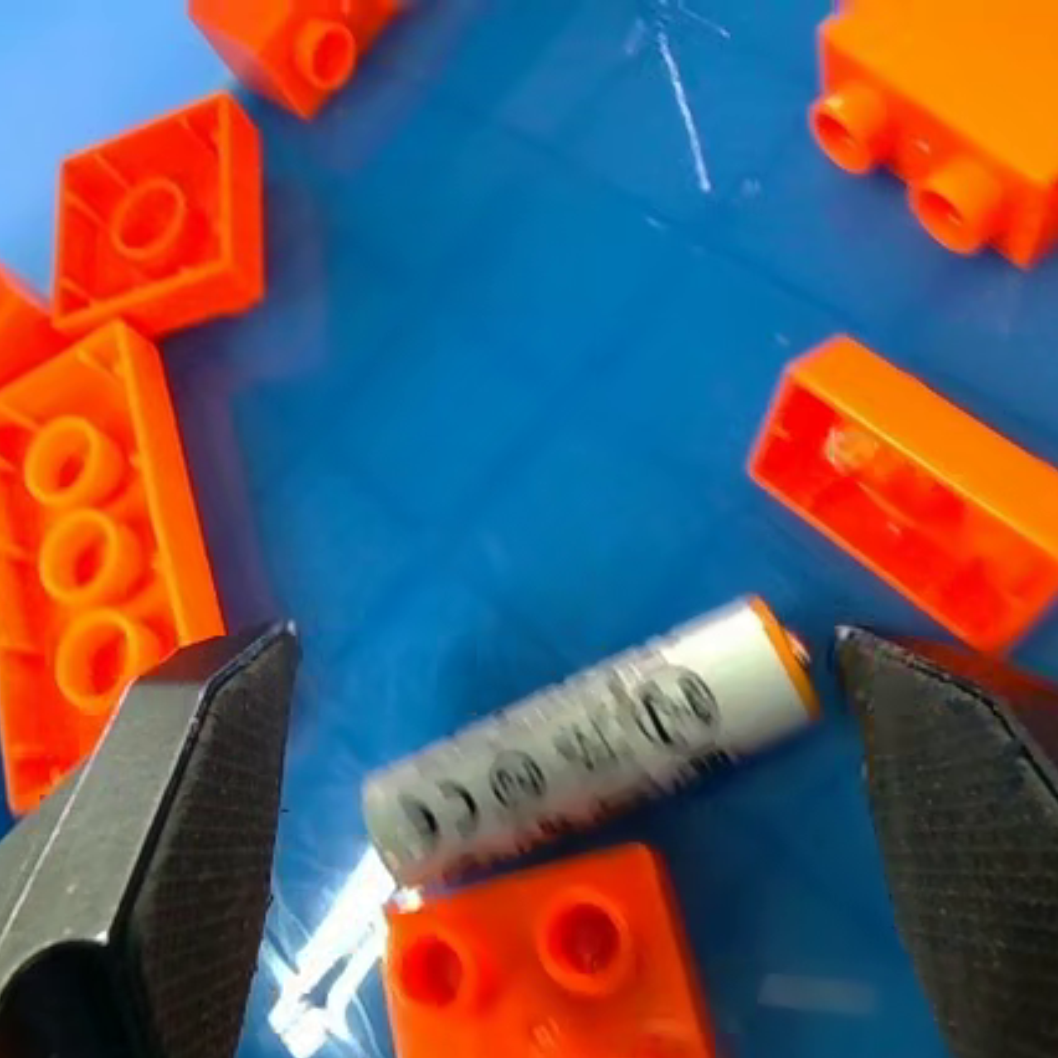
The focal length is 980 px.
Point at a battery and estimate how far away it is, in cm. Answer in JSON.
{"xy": [711, 694], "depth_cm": 9.7}
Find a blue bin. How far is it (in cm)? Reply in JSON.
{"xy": [562, 237], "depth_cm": 13.5}
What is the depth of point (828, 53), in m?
0.112
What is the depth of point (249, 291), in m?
0.143
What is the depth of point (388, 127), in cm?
15.0
